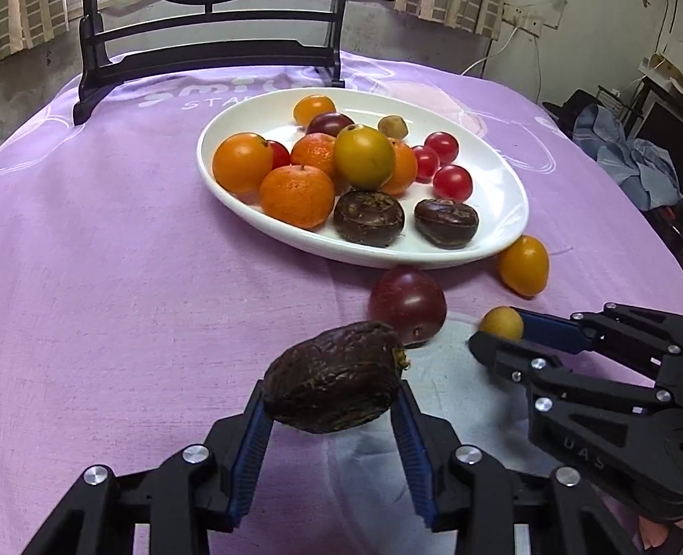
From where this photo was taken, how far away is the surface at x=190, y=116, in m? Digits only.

0.305

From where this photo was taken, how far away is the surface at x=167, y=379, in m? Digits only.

0.141

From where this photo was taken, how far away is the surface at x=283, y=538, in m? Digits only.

0.105

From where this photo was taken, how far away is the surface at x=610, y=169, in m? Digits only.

0.788

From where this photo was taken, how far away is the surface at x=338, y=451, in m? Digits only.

0.135

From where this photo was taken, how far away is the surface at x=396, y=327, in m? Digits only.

0.156

